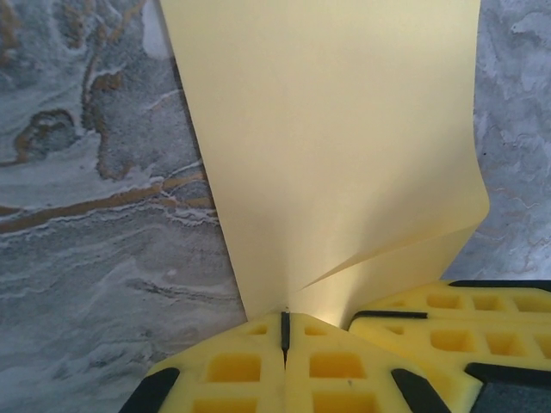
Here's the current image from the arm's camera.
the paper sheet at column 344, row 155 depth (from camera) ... 3.5 in
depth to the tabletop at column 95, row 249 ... 2.5 in
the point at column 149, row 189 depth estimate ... 2.6 in
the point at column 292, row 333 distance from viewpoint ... 3.0 in
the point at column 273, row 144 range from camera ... 3.1 in
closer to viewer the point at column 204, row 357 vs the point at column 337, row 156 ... The point at column 204, row 357
